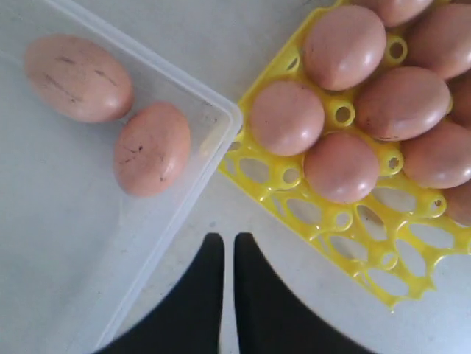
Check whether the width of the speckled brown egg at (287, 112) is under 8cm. Yes
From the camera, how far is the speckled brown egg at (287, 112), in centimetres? 19.6cm.
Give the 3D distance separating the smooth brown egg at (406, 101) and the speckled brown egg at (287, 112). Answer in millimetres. It comes to 69mm.
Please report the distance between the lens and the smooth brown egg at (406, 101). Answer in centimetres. It's roughly 20.5cm from the lens.
